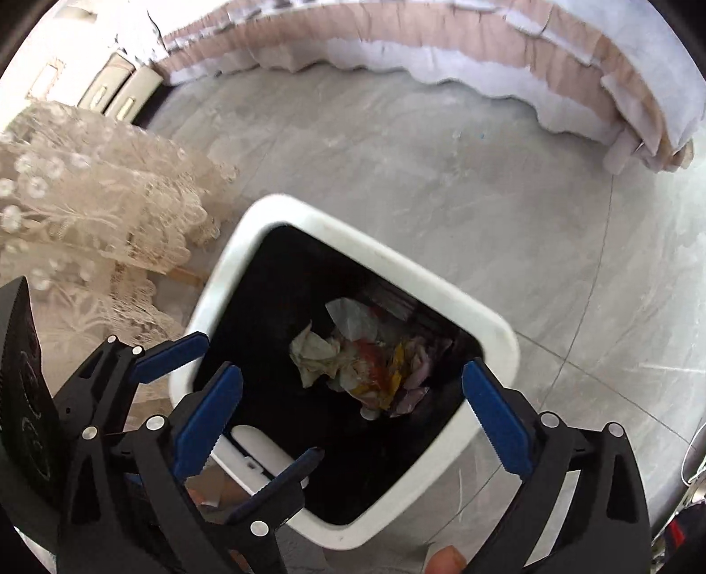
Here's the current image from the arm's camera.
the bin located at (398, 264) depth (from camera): 15 centimeters
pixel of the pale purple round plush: not in the image
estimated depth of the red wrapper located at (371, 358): 37 centimeters
